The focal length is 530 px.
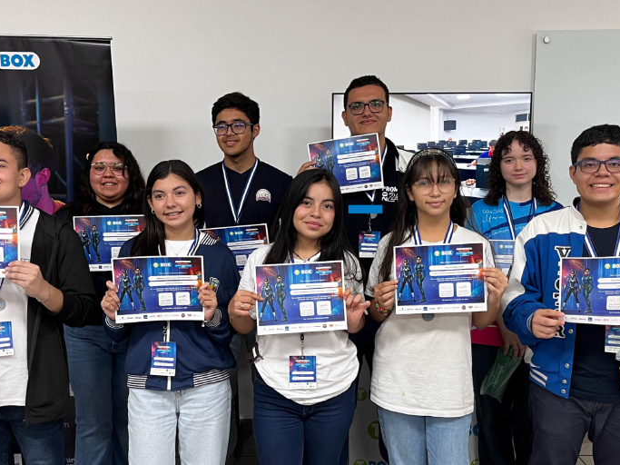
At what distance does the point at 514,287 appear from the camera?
234cm

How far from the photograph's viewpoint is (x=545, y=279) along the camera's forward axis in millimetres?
2273

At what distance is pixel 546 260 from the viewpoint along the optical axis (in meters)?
2.26

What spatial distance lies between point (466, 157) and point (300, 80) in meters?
1.42

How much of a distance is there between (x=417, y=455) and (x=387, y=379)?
359 millimetres

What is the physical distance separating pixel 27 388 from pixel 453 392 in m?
1.78

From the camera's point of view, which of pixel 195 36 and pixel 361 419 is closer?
pixel 361 419

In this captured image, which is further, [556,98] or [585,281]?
[556,98]

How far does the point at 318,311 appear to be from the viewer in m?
2.19

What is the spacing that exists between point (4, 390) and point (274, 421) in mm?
1143

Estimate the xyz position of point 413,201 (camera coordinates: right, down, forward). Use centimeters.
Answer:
(48, -15, 244)

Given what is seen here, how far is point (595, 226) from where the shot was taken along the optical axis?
2282 mm

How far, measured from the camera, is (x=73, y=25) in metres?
4.13

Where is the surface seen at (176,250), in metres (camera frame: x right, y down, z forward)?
(-0.61, 0.08, 2.41)

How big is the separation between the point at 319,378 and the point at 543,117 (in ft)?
9.78

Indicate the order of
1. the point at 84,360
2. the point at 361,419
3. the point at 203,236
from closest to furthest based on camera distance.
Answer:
1. the point at 203,236
2. the point at 84,360
3. the point at 361,419

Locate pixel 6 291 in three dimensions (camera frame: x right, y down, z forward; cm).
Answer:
(-129, 25, 226)

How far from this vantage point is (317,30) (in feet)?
13.5

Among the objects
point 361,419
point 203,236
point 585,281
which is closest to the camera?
point 585,281

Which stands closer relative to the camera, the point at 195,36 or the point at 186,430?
the point at 186,430

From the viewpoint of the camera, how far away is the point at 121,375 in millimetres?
3001

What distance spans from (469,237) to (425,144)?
6.01 ft

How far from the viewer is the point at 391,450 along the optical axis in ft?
7.69
